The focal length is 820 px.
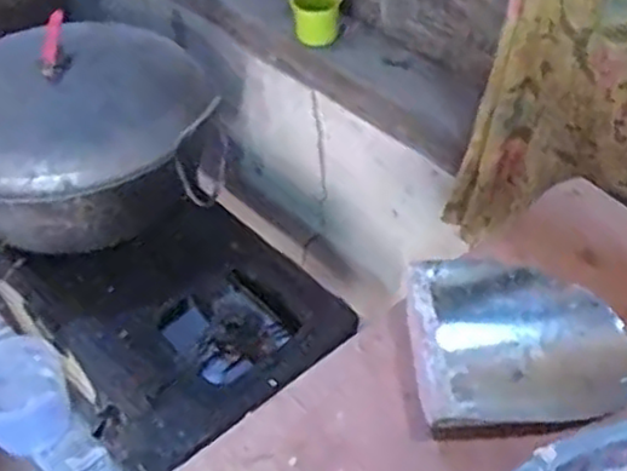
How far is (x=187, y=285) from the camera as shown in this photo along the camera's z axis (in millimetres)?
1400

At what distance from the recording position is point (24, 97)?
4.395 feet

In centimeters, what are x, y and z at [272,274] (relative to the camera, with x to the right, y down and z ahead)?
(-7.4, 7.1, 159.0)

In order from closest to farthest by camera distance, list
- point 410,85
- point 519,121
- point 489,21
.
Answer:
point 519,121, point 489,21, point 410,85

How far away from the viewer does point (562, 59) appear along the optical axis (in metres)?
0.97

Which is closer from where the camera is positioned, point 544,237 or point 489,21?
point 544,237

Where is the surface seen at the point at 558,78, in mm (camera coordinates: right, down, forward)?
(301, -193, 975)

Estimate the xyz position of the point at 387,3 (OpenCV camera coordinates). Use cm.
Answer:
(12.0, -37.5, 129.3)

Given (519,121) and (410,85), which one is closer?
(519,121)

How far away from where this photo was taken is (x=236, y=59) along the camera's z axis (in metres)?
1.56

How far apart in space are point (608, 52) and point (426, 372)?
16.42 inches

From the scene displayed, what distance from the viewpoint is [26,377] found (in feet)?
4.55

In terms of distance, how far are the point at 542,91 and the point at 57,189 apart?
2.383ft

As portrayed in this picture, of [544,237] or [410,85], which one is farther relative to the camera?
[410,85]

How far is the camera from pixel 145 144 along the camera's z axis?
4.241 ft

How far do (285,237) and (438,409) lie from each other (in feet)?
3.26

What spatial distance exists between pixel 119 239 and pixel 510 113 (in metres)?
0.72

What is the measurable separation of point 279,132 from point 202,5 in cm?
28.3

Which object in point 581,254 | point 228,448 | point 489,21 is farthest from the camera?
point 489,21

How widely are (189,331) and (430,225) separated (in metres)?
0.43

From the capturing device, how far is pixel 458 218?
1200 millimetres

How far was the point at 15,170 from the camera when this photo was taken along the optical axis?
4.180 ft

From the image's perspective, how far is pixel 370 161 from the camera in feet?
4.48
